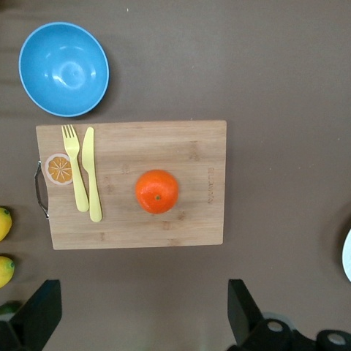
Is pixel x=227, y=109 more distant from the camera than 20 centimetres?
yes

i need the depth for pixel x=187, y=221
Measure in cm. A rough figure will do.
54 centimetres or so.

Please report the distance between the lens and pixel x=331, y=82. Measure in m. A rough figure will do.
0.50 metres or so.

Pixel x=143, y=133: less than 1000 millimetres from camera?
yes

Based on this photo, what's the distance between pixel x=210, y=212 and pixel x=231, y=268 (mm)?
Estimated: 136 millimetres.

